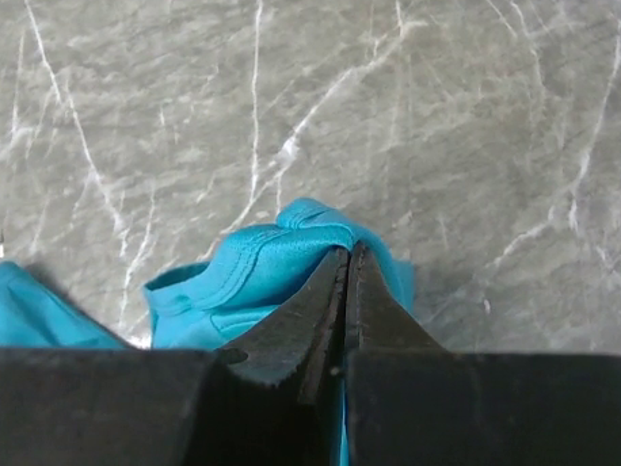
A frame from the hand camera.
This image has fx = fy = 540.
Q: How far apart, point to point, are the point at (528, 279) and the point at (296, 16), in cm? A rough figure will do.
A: Close to 28cm.
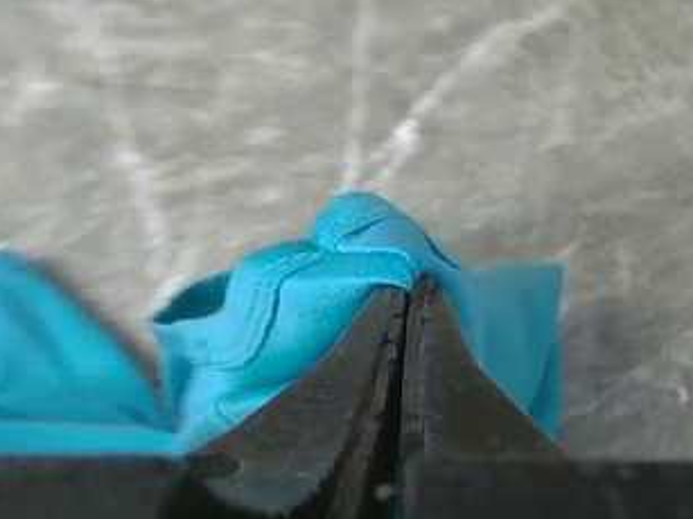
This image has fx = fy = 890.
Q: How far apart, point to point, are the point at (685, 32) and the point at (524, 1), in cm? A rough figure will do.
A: Close to 9cm.
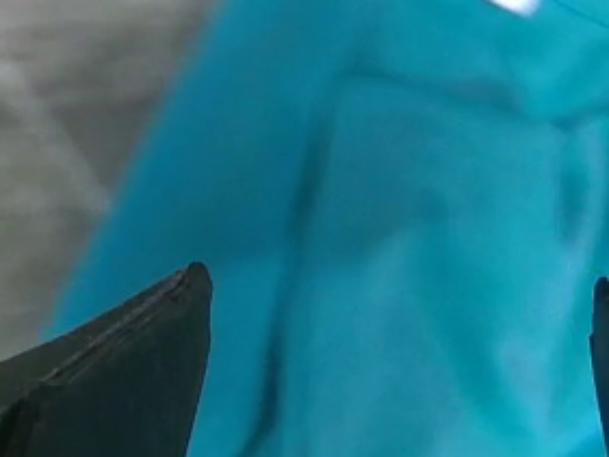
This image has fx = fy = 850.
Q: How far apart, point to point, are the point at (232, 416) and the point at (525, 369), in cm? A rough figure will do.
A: Close to 9cm.
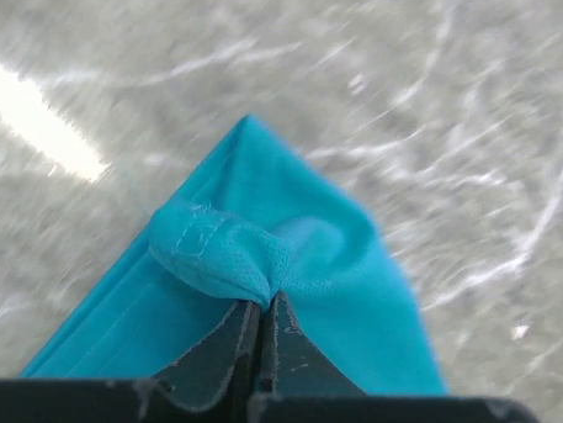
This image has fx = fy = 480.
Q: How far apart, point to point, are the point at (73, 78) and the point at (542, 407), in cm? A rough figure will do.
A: Close to 32cm.
